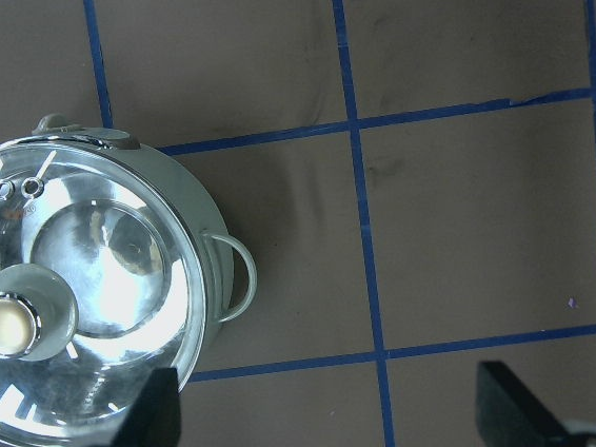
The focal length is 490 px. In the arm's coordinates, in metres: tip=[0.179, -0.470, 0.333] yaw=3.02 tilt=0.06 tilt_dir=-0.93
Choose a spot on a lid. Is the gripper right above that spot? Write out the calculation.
Lid: at (50, 354)
Where the gripper would land: (315, 235)
Offset right in the picture: about -0.183 m
Offset up in the picture: about -0.058 m
Picture right, in the arm's axes = (cos(yaw), sin(yaw)) = (cos(3.02), sin(3.02)) = (-0.993, 0.121)
Picture up, in the arm's axes = (-sin(yaw), cos(yaw)) = (-0.121, -0.993)
Move = offset right * picture right + offset up * picture up = -0.183 * (-0.993, 0.121) + (-0.058) * (-0.121, -0.993) = (0.189, 0.035) m
Target = tip + move = (0.179, -0.470) + (0.189, 0.035) = (0.368, -0.435) m
Distance to move = sqrt(0.189^2 + 0.035^2) = 0.192 m
Lined up (within 0.02 m)? 0.192 >= 0.02, so no
